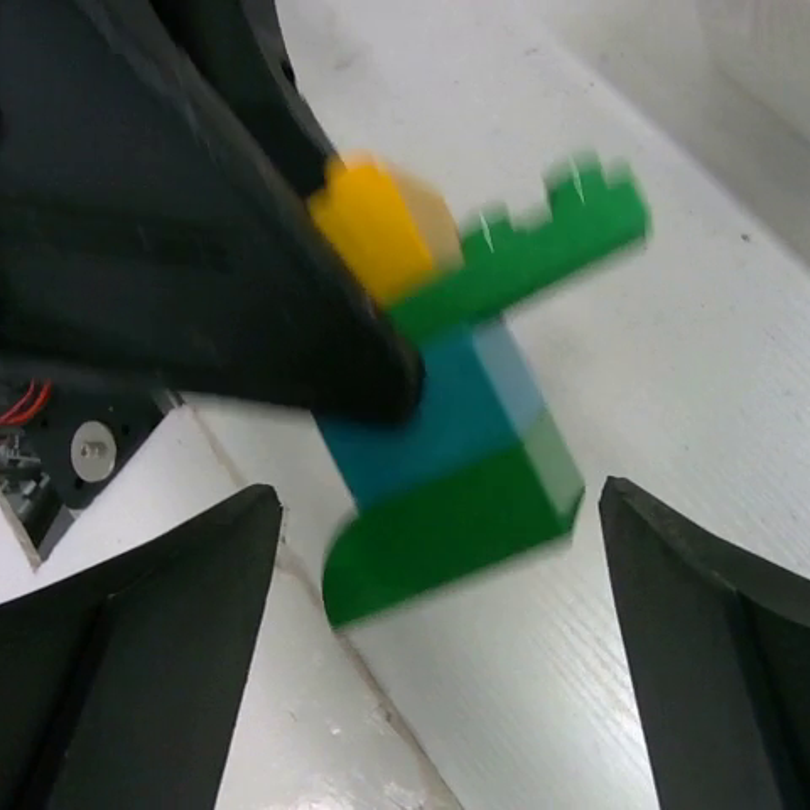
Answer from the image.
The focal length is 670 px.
Input: To widen the gap between the yellow brick seen at (385, 220) and the green block seen at (513, 502) by moving only the yellow brick seen at (385, 220), should it be shoved right or left in the image?
Output: left
Input: In a horizontally flipped copy of this photo, is the yellow brick seen at (385, 220) to the right or left of the green block seen at (513, 502)?
Output: right
